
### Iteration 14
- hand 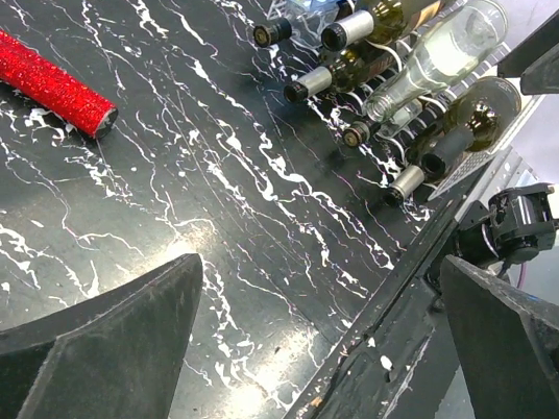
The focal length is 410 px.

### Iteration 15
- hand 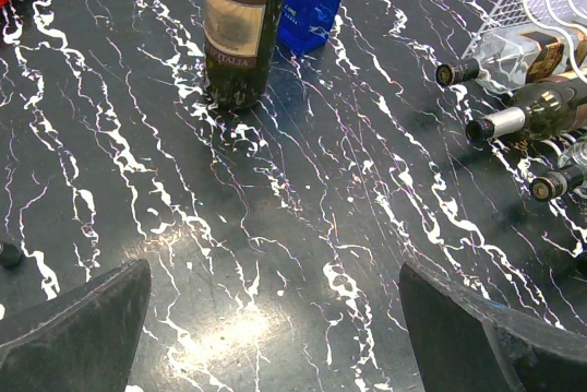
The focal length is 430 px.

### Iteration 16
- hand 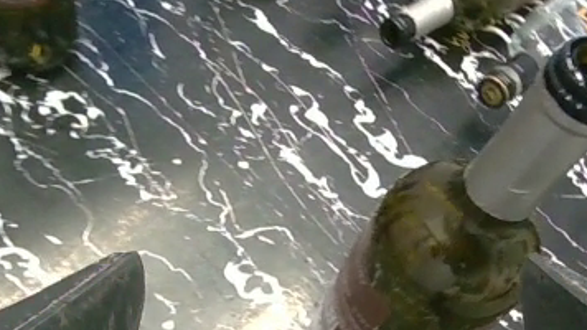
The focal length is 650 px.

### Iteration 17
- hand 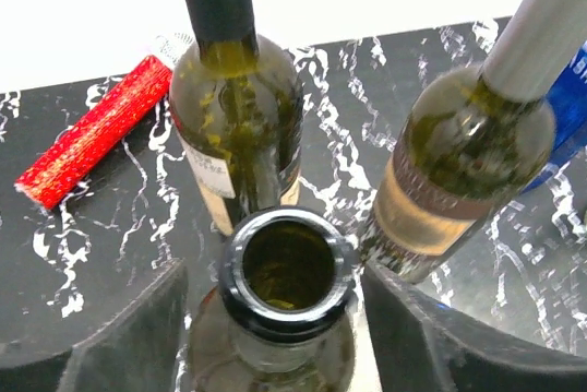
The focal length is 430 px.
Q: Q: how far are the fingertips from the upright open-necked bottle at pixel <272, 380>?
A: 4.1 cm
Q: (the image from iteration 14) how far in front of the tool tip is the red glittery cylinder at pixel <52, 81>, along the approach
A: 26.5 cm
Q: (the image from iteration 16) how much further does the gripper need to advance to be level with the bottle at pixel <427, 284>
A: 5.3 cm
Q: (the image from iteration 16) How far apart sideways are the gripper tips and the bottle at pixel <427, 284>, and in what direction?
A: right by 3.7 cm
